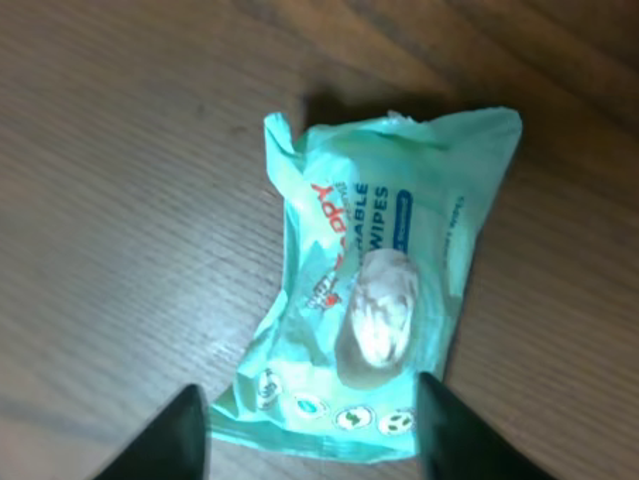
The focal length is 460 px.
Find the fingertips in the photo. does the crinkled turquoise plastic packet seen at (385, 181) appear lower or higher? higher
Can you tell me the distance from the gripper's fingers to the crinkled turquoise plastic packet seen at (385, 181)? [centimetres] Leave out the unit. 6.6
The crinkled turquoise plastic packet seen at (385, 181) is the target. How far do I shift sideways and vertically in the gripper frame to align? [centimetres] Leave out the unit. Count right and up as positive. [2.3, 3.7]
